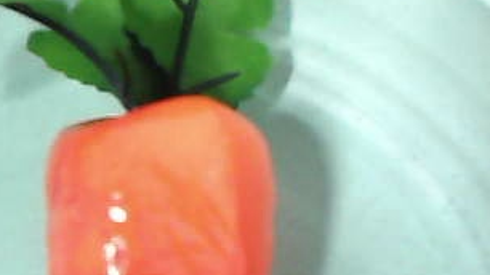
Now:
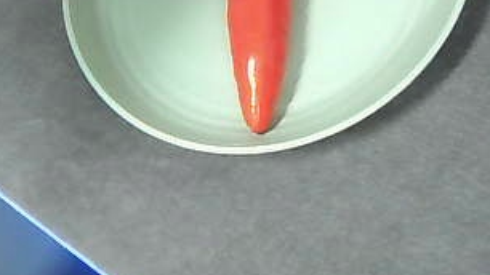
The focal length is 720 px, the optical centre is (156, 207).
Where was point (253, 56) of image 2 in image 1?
out of view
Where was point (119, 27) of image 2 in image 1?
out of view
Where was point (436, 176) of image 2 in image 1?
out of view
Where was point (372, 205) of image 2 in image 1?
out of view
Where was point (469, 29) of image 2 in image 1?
out of view
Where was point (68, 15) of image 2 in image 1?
out of view
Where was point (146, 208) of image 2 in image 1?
out of view
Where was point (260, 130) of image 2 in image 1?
out of view
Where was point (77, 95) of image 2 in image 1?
out of view
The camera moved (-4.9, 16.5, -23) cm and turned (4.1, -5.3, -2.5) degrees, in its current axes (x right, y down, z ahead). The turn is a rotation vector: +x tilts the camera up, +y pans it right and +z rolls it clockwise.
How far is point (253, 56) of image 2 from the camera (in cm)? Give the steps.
In image 1: out of view, so can't triangulate
Depth by eye ~ 33.4 cm
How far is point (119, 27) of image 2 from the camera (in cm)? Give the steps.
In image 1: out of view, so can't triangulate
Depth by eye ~ 38.4 cm
